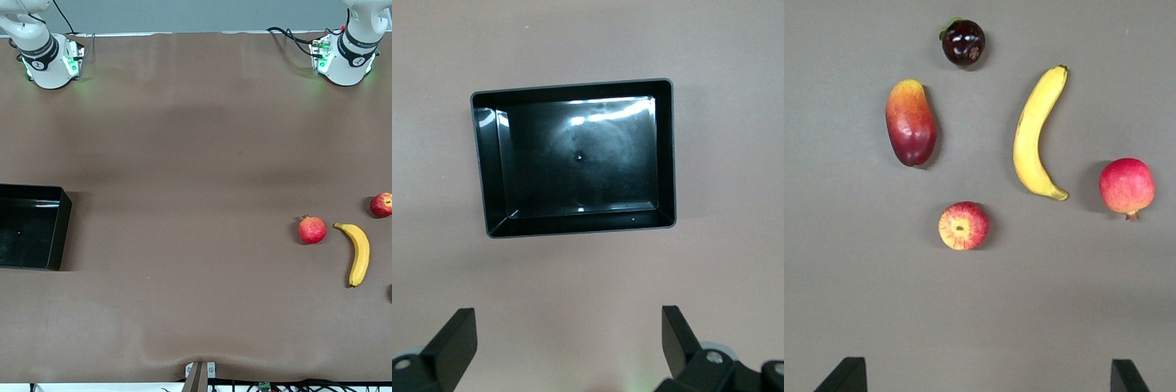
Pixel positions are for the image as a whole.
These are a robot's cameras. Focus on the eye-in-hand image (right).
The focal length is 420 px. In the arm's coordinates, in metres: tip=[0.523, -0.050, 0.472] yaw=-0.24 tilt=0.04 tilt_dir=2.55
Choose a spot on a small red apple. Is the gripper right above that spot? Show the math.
Small red apple: at (963, 226)
Going straight down, the gripper lands at: (1019, 241)
Offset right in the image ≈ -0.077 m
Offset up in the image ≈ 0.029 m
Image right, in the arm's axes = (cos(yaw), sin(yaw)) = (cos(-0.24), sin(-0.24)) = (0.971, -0.238)
Image up, in the arm's axes = (-sin(yaw), cos(yaw)) = (0.238, 0.971)
Move = offset right × image right + offset up × image up = -0.077 × (0.971, -0.238) + 0.029 × (0.238, 0.971) = (-0.068, 0.046) m
Goal = tip + move = (0.523, -0.050) + (-0.068, 0.046) = (0.455, -0.004) m
Length of the move = √((-0.068)² + 0.046²) = 0.082 m
Lined up (within 0.02 m)? 0.082 ≥ 0.02, so no
